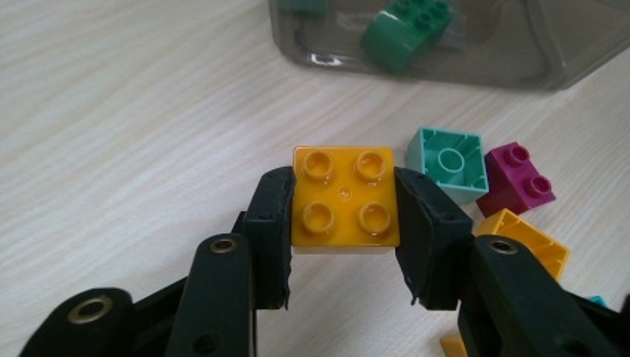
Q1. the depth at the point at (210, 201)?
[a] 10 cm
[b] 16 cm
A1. b

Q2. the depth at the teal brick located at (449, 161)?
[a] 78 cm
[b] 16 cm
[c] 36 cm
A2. b

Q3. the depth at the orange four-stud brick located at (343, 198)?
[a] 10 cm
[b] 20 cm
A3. a

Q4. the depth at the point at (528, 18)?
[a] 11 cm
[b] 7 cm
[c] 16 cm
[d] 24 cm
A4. d

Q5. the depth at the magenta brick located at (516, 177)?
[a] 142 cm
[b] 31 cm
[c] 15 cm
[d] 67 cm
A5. c

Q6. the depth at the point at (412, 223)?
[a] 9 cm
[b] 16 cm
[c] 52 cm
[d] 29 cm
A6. a

